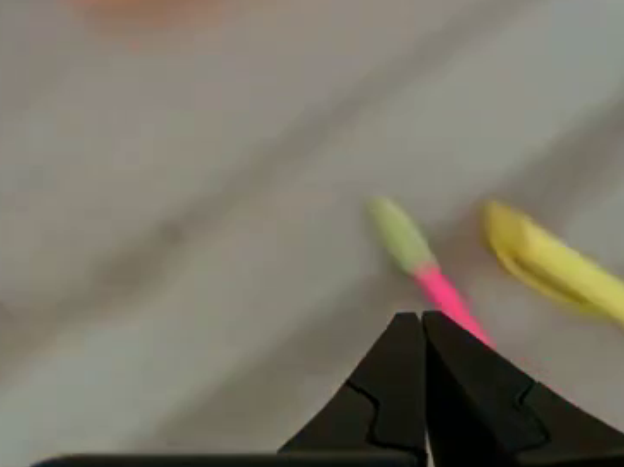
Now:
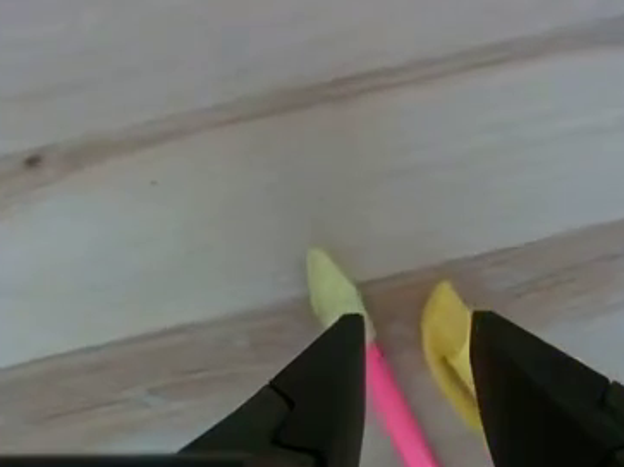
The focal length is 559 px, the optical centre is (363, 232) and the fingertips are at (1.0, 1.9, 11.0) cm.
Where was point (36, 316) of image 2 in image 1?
[188, 349]
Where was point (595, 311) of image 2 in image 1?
[610, 186]
